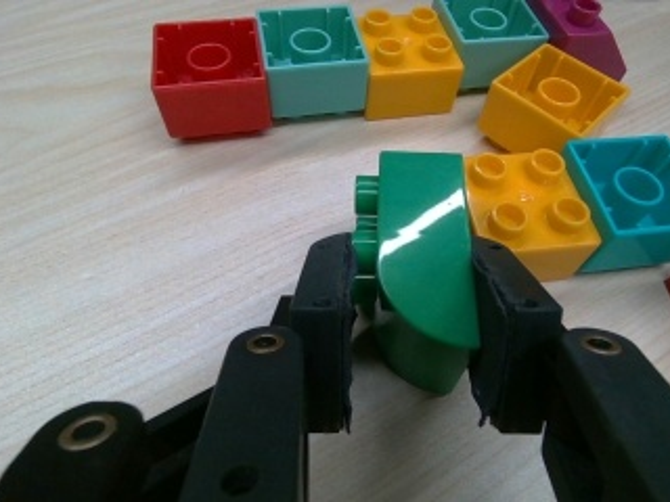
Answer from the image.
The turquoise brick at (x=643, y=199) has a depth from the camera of 11.8 cm.
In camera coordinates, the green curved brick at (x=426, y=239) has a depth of 8.8 cm.
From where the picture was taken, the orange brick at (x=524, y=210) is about 10.8 cm away.
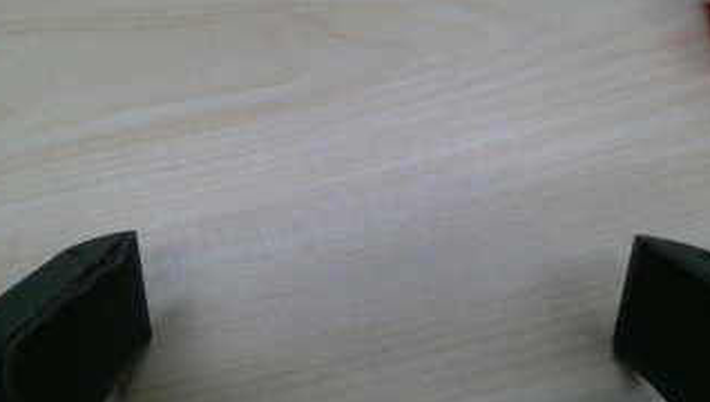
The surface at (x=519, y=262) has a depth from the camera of 10.5 cm.
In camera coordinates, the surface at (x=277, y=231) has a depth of 10.7 cm.
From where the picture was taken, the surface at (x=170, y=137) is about 11.9 cm away.
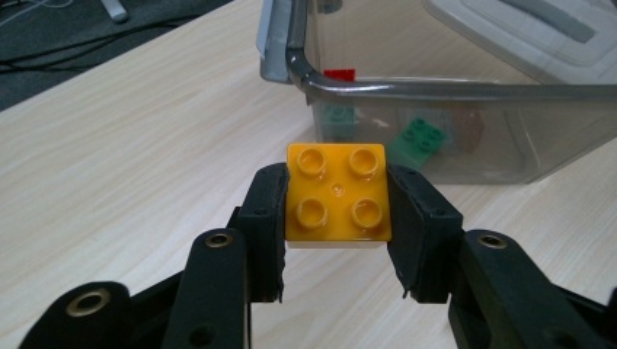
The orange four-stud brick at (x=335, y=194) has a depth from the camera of 10.4 cm.
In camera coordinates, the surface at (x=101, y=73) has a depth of 35.8 cm.
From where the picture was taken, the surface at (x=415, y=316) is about 22.5 cm away.
